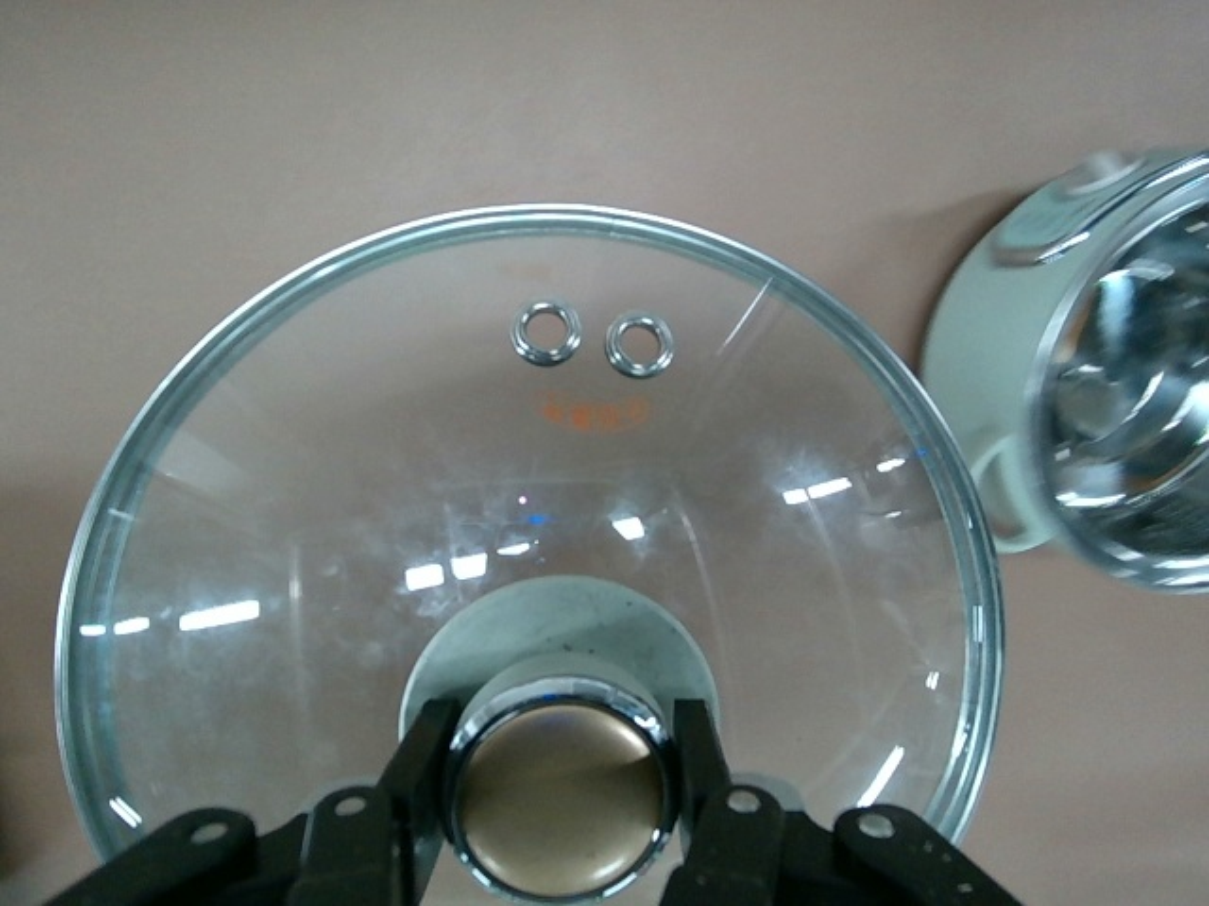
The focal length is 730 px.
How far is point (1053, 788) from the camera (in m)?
0.62
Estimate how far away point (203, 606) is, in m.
0.18
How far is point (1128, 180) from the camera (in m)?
0.38
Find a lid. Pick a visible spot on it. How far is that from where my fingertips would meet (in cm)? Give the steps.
Where the fingertips would meet: pixel (564, 737), depth: about 16.4 cm
Lid: pixel (480, 401), depth: about 18.4 cm
Forward = object depth - fingertip depth = 18.4 - 16.4 = 2.0 cm
Right of the fingertips: about -2.2 cm
Down from the fingertips: about -7.7 cm
Distance = sqrt(forward^2 + right^2 + down^2) = sqrt(2.0^2 + (-2.2)^2 + (-7.7)^2) = 8.3 cm
